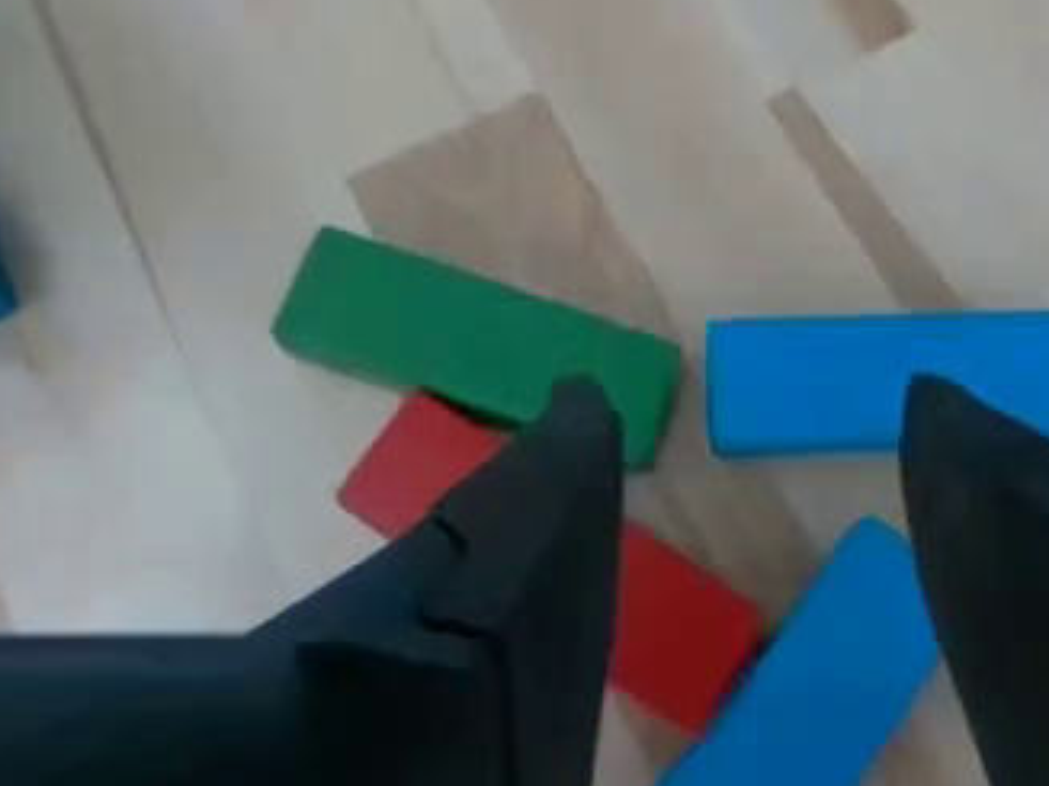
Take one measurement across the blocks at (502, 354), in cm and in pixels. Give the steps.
Real size ≈ 7.6 cm
Edges: (293, 283), (672, 412)
Apparent size = √((672 − 293)² + (412 − 283)²) = 400 px
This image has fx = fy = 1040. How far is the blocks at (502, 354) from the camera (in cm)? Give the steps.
Distance from the camera = focal length × real size / apparent size = 1040 × 7.6 / 400 = 19.8 cm
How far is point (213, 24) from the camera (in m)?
0.231
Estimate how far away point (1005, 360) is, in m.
0.201
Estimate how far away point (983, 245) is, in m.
0.227
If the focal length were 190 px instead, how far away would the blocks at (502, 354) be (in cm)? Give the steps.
Distance from the camera = focal length × real size / apparent size = 190 × 7.6 / 400 = 3.6 cm
